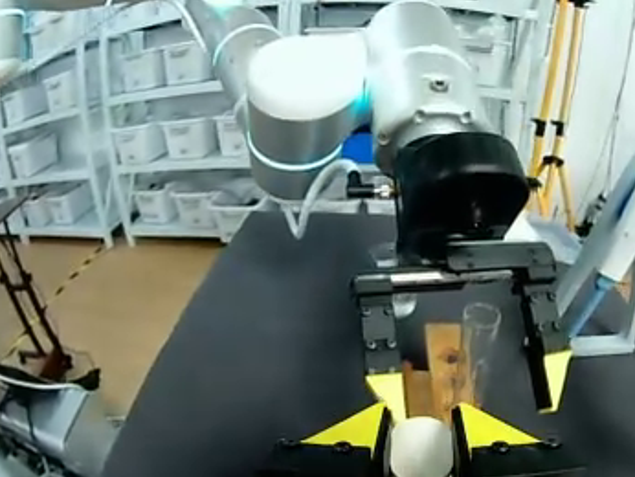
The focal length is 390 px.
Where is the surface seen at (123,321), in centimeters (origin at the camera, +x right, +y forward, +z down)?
(-99.9, 174.6, 38.0)

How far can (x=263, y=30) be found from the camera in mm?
461

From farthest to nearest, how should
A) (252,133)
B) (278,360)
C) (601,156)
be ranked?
(601,156)
(278,360)
(252,133)

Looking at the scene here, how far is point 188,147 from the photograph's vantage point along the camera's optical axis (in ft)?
6.774

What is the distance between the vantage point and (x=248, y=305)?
1.815 ft

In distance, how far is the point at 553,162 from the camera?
5.731 ft

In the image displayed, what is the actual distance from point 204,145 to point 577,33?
6.798 ft

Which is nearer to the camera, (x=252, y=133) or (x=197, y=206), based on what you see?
(x=252, y=133)

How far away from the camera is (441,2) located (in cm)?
146.1

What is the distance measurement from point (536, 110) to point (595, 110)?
29.93 inches

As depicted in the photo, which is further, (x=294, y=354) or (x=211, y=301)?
(x=211, y=301)

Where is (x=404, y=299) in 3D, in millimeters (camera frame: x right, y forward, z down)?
(114, 497, 81)

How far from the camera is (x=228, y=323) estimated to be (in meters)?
0.519

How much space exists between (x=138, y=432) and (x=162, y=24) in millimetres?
2517

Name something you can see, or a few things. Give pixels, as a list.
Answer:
- tube [481,340]
- small white stopper [421,461]

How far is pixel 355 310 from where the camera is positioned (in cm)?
52.7

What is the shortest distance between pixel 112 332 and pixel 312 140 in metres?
1.760

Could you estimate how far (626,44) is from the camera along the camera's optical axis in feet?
5.508
